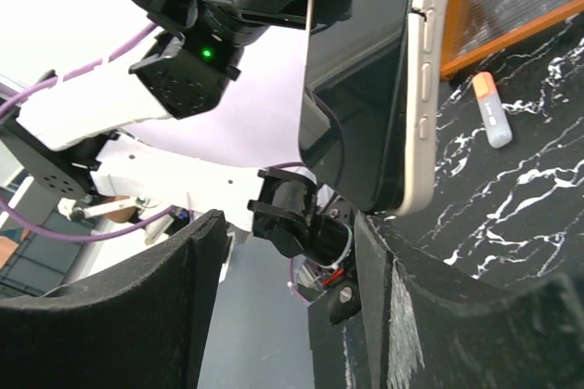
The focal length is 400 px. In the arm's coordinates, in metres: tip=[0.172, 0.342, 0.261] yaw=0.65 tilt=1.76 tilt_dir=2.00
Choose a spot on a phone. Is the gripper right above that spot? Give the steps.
Phone: at (357, 83)
Going straight down, the gripper lands: below the image
Gap right in the image: about 0.051 m
Gap up in the image: about 0.015 m
Image right, in the arm's axes = (cos(yaw), sin(yaw)) = (cos(0.65), sin(0.65)) = (0.796, 0.605)
Image up, in the arm's axes = (-sin(yaw), cos(yaw)) = (-0.605, 0.796)
Move = gap right * image right + gap up * image up = 0.051 * (0.796, 0.605) + 0.015 * (-0.605, 0.796) = (0.032, 0.043) m
New position = tip + move = (0.172, 0.342) + (0.032, 0.043) = (0.204, 0.385) m
Length of the move = sqrt(0.032^2 + 0.043^2) = 0.054 m
Lined up (within 0.02 m)? 0.054 >= 0.02, so no
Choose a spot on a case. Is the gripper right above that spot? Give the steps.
Case: at (428, 101)
Going straight down, the gripper lands: below the image
Gap right in the image: about 0.064 m
Gap up in the image: about -0.002 m
Image right, in the arm's axes = (cos(yaw), sin(yaw)) = (cos(0.65), sin(0.65)) = (0.796, 0.605)
Image up, in the arm's axes = (-sin(yaw), cos(yaw)) = (-0.605, 0.796)
Move = gap right * image right + gap up * image up = 0.064 * (0.796, 0.605) + (-0.002) * (-0.605, 0.796) = (0.052, 0.037) m
New position = tip + move = (0.172, 0.342) + (0.052, 0.037) = (0.224, 0.379) m
Length of the move = sqrt(0.052^2 + 0.037^2) = 0.064 m
Lined up (within 0.02 m)? 0.064 >= 0.02, so no
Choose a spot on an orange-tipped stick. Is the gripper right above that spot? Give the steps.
Orange-tipped stick: at (491, 121)
Going straight down, the gripper lands: below the image
Gap right in the image: about 0.061 m
Gap up in the image: about 0.274 m
Image right, in the arm's axes = (cos(yaw), sin(yaw)) = (cos(0.65), sin(0.65)) = (0.796, 0.605)
Image up, in the arm's axes = (-sin(yaw), cos(yaw)) = (-0.605, 0.796)
Move = gap right * image right + gap up * image up = 0.061 * (0.796, 0.605) + 0.274 * (-0.605, 0.796) = (-0.117, 0.255) m
New position = tip + move = (0.172, 0.342) + (-0.117, 0.255) = (0.055, 0.597) m
Length of the move = sqrt((-0.117)^2 + 0.255^2) = 0.281 m
Lined up (within 0.02 m)? 0.281 >= 0.02, so no
